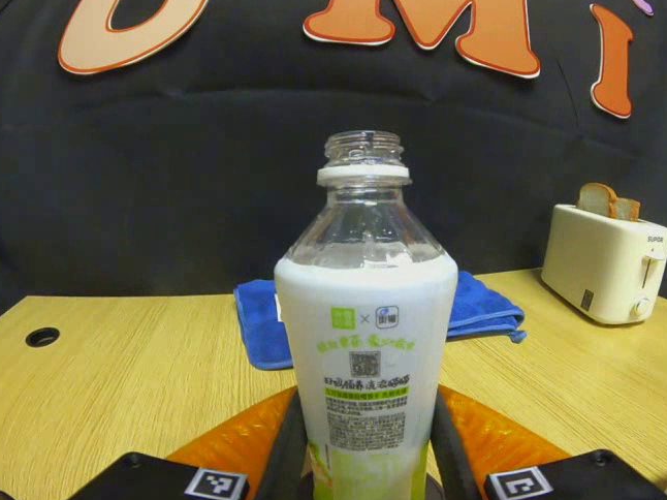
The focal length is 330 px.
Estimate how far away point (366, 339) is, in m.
0.091
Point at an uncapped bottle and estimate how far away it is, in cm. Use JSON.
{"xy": [366, 341], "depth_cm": 9.1}
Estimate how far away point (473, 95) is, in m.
0.434
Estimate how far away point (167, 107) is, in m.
0.335
